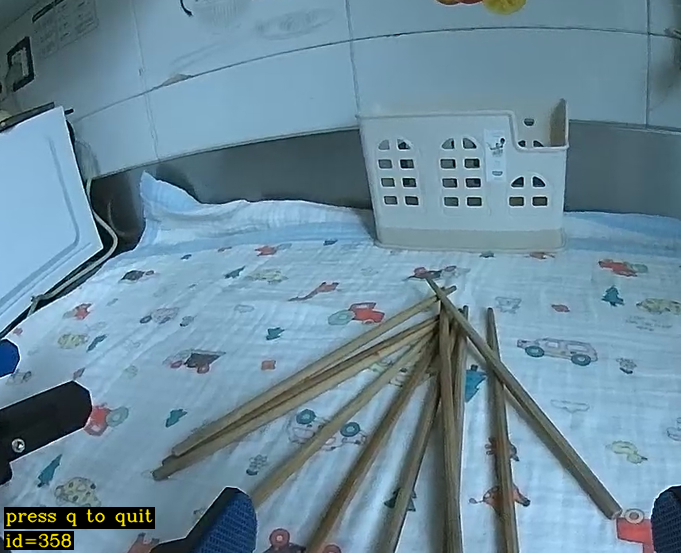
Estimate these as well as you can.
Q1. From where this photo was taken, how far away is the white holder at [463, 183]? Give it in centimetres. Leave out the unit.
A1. 44

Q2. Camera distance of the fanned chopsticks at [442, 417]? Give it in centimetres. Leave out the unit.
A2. 27

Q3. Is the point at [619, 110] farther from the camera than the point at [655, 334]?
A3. yes

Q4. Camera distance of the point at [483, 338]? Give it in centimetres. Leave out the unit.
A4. 34

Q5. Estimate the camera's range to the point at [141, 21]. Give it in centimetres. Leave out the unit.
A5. 60

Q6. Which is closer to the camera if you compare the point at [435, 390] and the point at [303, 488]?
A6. point at [303, 488]

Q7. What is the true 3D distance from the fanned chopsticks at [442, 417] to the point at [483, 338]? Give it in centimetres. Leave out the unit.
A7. 9

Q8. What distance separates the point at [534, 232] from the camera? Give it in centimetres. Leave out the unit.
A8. 44

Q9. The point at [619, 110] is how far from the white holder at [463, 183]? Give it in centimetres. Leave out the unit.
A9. 21

